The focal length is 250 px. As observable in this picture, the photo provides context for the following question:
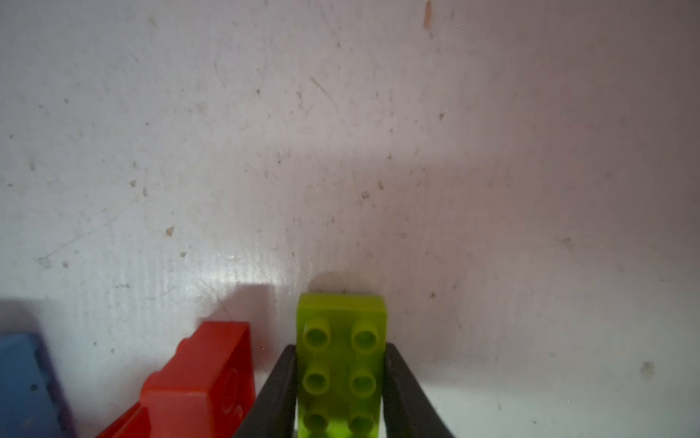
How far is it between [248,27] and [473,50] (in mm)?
72

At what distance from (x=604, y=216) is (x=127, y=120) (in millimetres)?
170

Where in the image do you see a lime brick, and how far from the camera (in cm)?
(341, 375), 8.6 cm

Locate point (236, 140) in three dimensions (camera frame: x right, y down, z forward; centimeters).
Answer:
(-3.5, -2.5, 8.5)

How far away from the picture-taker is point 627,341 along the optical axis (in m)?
0.096

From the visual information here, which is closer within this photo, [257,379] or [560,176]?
[560,176]

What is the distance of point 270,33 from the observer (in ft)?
0.257

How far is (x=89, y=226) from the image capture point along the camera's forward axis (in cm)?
9.3

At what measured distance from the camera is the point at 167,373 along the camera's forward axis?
7.8 cm

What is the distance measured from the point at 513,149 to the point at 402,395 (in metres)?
0.081

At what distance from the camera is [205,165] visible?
8.7cm

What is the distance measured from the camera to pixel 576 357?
9.8 centimetres

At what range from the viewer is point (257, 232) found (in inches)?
3.64

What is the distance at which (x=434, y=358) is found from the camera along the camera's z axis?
10.1 centimetres

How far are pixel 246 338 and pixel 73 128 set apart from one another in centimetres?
9.5

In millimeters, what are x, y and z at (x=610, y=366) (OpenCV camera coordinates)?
(111, 56, 98)

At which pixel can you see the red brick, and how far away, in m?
(205, 378), 0.076 m
